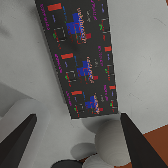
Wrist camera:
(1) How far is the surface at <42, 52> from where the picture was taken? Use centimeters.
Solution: Depth: 20 cm.
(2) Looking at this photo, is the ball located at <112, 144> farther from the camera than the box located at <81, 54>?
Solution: yes
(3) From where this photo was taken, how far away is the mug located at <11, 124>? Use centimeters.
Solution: I'd estimate 18 cm.
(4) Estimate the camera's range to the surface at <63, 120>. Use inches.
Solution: 10 in from the camera.
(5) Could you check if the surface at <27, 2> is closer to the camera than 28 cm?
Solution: yes
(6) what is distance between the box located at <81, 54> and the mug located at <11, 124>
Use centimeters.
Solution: About 13 cm.
